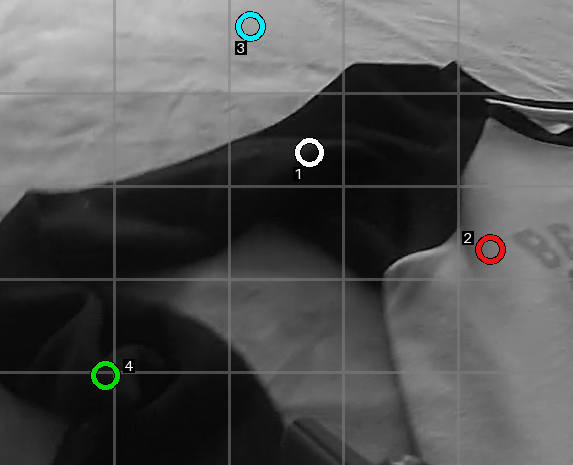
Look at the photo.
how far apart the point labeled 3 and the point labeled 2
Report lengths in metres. 0.304 meters
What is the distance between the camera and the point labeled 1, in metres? 0.277 meters
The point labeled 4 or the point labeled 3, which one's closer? The point labeled 4
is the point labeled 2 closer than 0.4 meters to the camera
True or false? True
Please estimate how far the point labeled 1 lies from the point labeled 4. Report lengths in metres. 0.142 meters
